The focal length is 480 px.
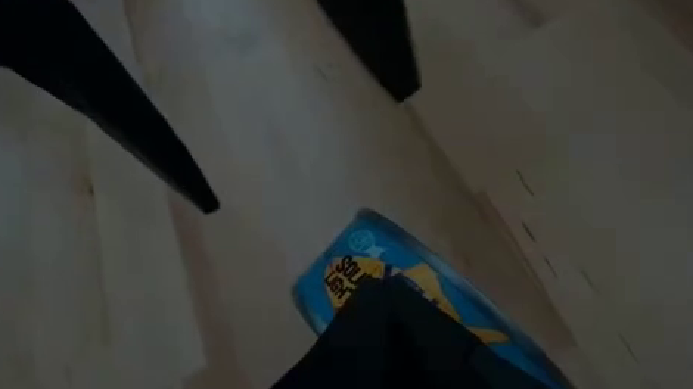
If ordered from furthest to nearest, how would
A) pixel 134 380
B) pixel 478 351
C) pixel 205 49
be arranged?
pixel 205 49 > pixel 134 380 > pixel 478 351

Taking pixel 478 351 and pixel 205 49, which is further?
pixel 205 49

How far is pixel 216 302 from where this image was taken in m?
0.225

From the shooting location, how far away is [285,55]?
29.0cm

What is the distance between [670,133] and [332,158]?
147 millimetres

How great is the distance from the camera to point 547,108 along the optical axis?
0.222m

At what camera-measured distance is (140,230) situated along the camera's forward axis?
26.0cm

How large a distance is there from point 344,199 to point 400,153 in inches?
1.38

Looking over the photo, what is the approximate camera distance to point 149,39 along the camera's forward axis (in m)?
0.341

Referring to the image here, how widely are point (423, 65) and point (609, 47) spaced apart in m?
0.087

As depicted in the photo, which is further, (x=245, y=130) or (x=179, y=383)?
(x=245, y=130)

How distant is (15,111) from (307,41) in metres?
0.234

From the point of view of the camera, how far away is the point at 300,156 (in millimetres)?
251

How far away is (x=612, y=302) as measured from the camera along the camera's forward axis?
0.176 m

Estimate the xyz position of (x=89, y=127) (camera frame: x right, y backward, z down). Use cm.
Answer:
(-17.2, -31.6, -4.5)

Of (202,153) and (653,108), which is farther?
(202,153)

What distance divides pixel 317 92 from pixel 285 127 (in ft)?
0.089

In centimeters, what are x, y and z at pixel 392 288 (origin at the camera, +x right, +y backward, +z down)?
(0.9, -9.8, 1.9)

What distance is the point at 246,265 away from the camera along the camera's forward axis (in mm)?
229

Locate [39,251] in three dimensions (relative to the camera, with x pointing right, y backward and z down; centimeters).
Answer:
(-18.2, -27.6, 3.4)

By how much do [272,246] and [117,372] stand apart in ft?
0.313

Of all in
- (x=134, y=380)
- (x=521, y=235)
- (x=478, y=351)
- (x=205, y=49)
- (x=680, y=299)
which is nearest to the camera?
(x=478, y=351)

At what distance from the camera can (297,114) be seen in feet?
0.870
